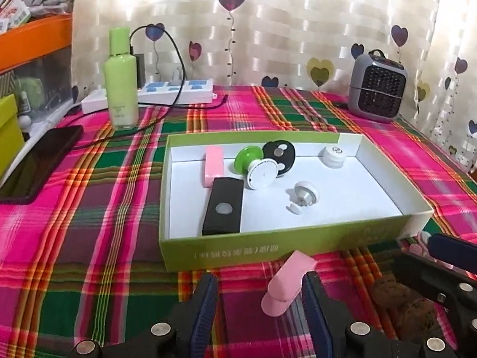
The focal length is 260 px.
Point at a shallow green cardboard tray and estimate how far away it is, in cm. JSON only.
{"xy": [280, 249], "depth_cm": 18.5}
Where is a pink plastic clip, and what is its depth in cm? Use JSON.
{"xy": [289, 285], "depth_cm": 15.7}
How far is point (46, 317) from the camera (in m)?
0.129
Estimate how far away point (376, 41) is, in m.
0.517
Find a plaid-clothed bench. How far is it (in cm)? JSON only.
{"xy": [49, 264], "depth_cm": 16.1}
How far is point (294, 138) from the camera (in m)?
0.288
